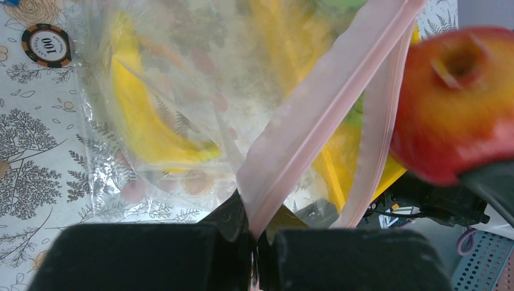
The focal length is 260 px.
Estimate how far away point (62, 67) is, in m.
0.25
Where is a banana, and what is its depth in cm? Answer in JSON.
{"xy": [136, 119], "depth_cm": 28.9}
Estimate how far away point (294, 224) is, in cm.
8.2
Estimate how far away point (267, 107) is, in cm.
36.6
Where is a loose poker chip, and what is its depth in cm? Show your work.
Location: (47, 45)
Edges: (42, 23), (48, 67)
Size in the image = √((48 − 42)² + (67 − 23)²) = 44 px
Real size ≈ 4.0 cm
Depth = focal length × real size / size in the image = 260 × 4.0 / 44 = 23.6 cm
